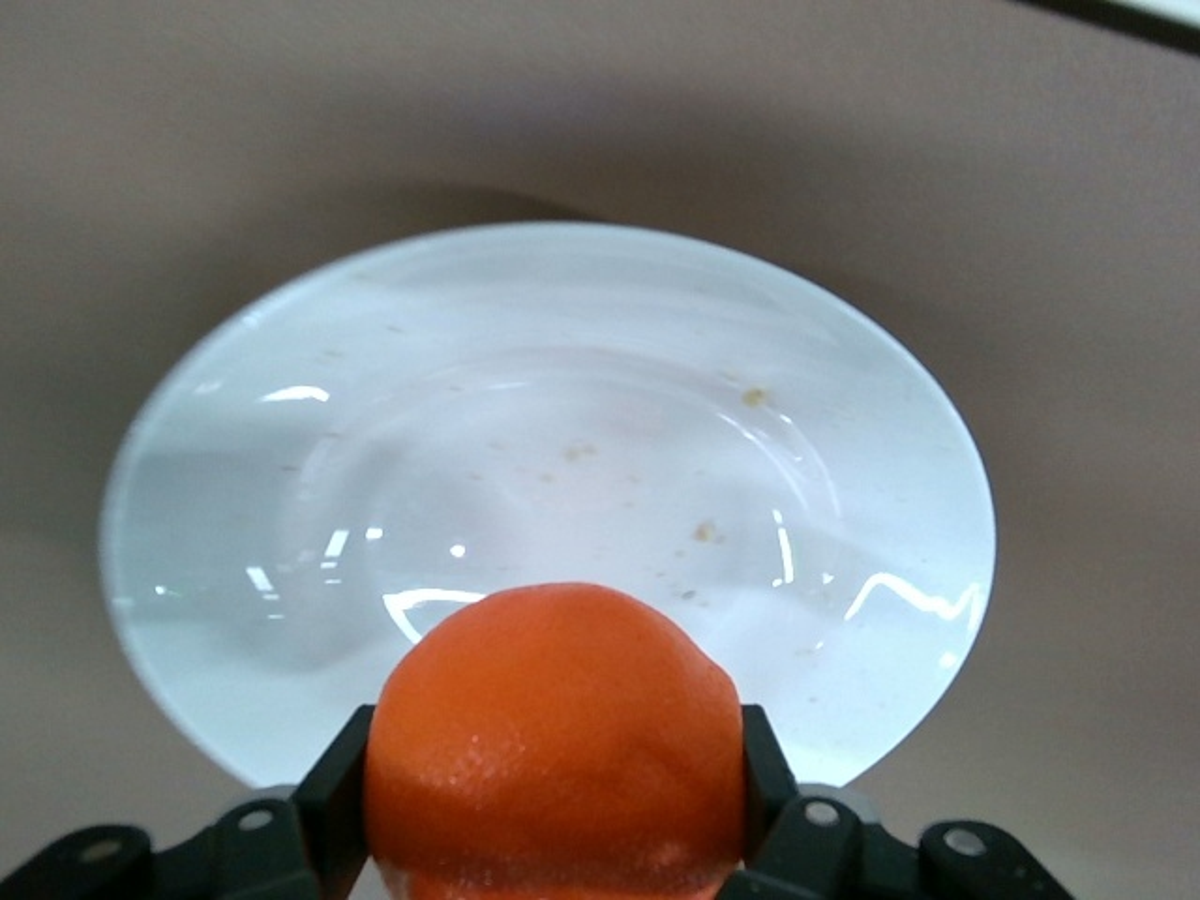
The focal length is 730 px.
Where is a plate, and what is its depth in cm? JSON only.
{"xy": [565, 394], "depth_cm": 18.2}
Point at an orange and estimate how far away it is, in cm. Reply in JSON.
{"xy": [554, 734], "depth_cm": 11.6}
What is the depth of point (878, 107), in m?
0.16
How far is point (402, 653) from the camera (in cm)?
23.3
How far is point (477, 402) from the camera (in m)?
0.18
